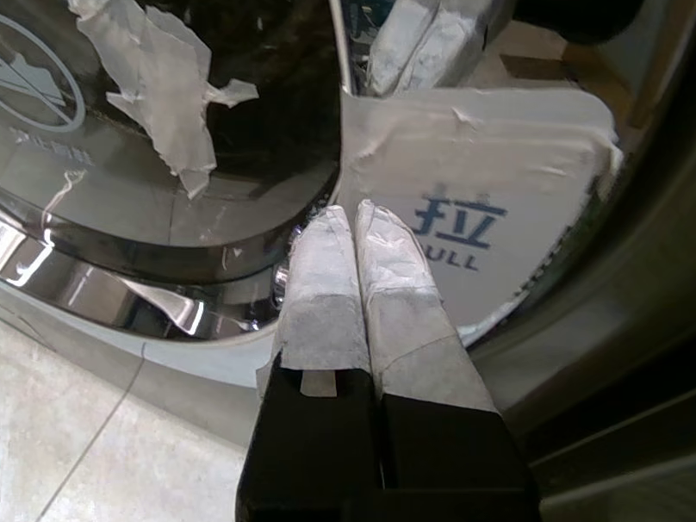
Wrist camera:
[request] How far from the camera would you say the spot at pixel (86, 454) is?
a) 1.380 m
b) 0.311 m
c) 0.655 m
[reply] c
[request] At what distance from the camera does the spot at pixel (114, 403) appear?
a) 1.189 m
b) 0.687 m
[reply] b
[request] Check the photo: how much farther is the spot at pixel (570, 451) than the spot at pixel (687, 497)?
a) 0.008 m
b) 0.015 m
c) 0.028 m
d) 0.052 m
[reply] d
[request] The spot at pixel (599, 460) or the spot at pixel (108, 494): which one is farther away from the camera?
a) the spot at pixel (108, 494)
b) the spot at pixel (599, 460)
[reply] a
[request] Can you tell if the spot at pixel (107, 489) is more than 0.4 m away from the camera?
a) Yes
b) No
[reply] a
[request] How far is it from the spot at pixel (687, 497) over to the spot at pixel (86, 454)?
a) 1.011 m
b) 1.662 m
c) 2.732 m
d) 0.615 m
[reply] d
